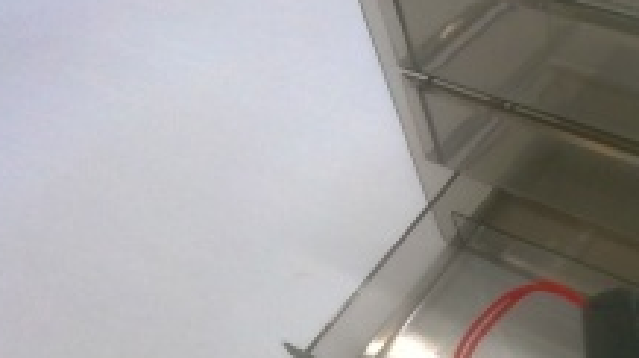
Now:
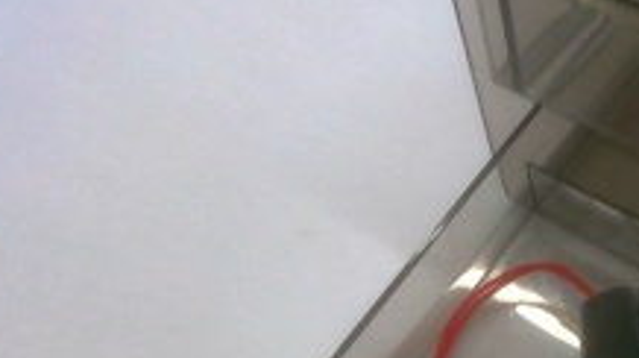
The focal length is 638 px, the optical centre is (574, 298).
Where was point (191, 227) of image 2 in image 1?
[218, 275]
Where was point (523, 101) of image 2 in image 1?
[446, 170]
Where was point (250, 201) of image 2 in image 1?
[261, 255]
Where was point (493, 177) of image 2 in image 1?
[430, 218]
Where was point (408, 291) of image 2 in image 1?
[374, 297]
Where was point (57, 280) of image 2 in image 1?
[119, 317]
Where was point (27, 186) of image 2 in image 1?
[96, 255]
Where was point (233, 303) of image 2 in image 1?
[249, 324]
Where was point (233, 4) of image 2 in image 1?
[246, 123]
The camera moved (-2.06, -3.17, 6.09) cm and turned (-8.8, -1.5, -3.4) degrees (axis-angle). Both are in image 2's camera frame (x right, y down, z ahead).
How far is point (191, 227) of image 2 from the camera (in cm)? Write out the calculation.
Same point in image 1: (218, 275)
Lens distortion: small
Without the rotation = (218, 275) rotated by (8.8, 1.5, 3.4) degrees = (238, 156)
Parallax in y = 156 - 227 = -71 px
Pixels from centre = 156 - 298 = -142 px
Depth = (focal length * move down - pixels from centre * move ahead) / parallax = (638 * (-3.17) - (-142) * 6.09) / (-71) = (-2022.46 - (-864.78)) / (-71) = -1157.68 / (-71) = 16.3 cm
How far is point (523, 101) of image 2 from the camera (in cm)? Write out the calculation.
Same point in image 1: (446, 170)
Lens distortion: small
Without the rotation = (446, 170) rotated by (8.8, 1.5, 3.4) degrees = (469, 58)
Parallax in x = 469 - 523 = -54 px
Pixels from centre = 469 - 574 = -105 px
Depth = (focal length * move right - pixels from centre * move ahead) / parallax = (638 * (-2.06) - (-105) * 6.09) / (-54) = (-1314.28 - (-639.45)) / (-54) = -674.83 / (-54) = 12.5 cm
